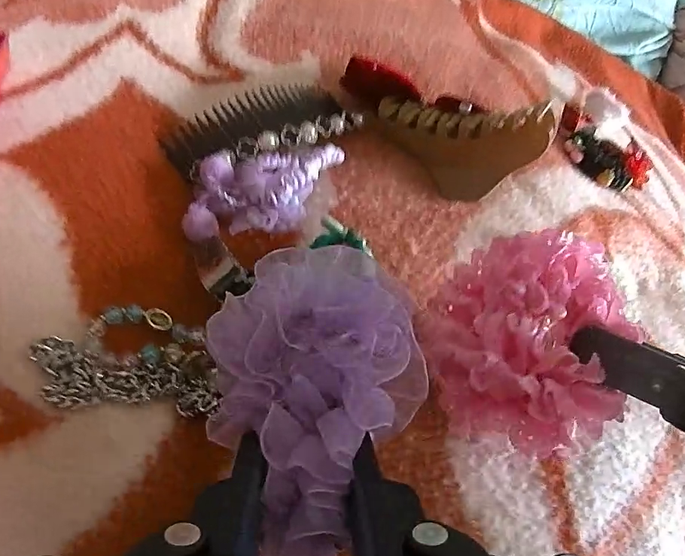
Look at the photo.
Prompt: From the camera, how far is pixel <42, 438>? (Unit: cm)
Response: 13.3 cm

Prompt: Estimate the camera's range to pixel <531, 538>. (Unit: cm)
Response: 14.7 cm

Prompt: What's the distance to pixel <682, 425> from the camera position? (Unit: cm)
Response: 11.7 cm

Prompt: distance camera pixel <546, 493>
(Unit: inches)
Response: 6.4 in

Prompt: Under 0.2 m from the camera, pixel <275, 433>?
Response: yes

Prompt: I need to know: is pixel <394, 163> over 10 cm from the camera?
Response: yes

